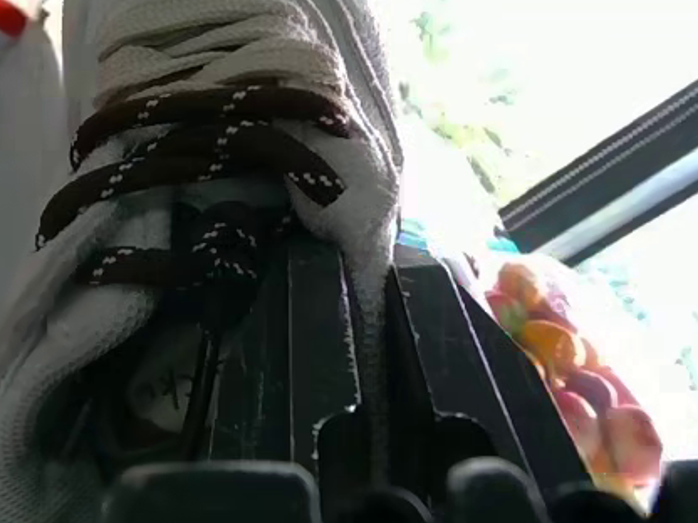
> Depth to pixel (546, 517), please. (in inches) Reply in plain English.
The estimated depth of pixel (546, 517) from the camera is 2.3 inches.
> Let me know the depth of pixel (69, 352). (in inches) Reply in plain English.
From where the picture was taken, pixel (69, 352) is about 3.1 inches away.
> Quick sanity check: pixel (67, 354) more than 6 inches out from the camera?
No.
